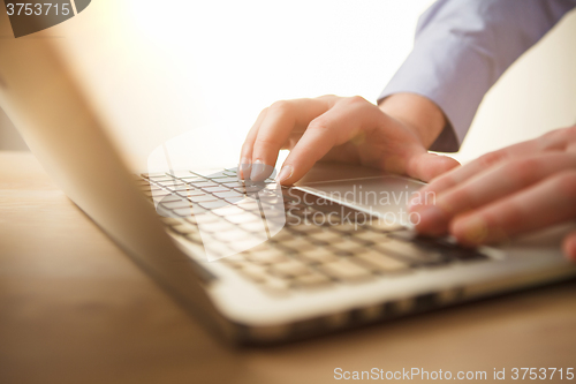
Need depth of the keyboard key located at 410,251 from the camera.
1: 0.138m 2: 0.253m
2
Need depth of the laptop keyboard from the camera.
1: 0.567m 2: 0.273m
2
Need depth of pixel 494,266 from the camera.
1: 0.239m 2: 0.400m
1
